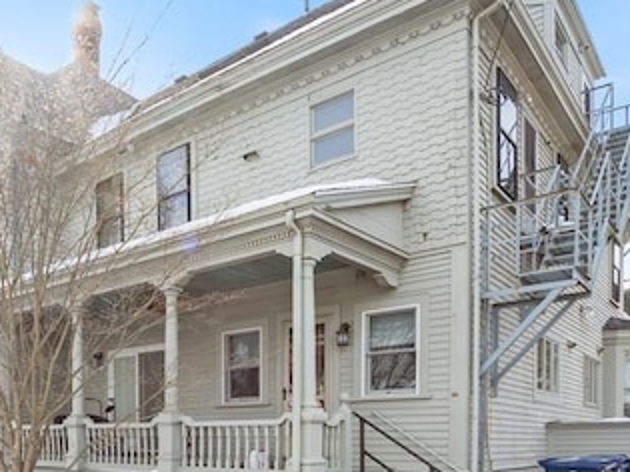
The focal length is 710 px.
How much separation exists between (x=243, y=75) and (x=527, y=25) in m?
4.27

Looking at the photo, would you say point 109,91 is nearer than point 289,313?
Yes

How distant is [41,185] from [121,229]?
3520 millimetres

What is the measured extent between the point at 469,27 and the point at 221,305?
218 inches

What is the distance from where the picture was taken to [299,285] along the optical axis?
8.12 meters

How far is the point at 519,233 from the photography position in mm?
10384

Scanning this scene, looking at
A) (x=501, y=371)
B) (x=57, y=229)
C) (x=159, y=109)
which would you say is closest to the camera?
(x=57, y=229)

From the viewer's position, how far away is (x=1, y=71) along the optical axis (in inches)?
332

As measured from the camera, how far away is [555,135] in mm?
13676

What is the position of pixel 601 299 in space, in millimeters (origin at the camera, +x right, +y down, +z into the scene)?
(6169, 1402, 15928)

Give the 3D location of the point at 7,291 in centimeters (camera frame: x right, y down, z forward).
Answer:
(-360, 64, 806)

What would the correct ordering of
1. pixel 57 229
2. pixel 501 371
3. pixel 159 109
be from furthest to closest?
1. pixel 159 109
2. pixel 501 371
3. pixel 57 229

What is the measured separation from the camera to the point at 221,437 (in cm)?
890

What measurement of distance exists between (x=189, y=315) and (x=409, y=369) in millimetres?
4090

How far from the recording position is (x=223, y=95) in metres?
11.9

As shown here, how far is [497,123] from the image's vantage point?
1049 centimetres

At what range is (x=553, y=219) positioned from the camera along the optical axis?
11749 mm

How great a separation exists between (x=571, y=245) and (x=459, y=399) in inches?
109

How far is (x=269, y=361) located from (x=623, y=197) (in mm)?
6103

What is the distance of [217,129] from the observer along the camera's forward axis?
12303 millimetres

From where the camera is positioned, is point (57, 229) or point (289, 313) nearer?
point (57, 229)

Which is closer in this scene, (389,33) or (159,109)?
(389,33)

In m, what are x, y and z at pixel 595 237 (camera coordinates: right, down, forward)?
(3.75, 0.04, 9.97)
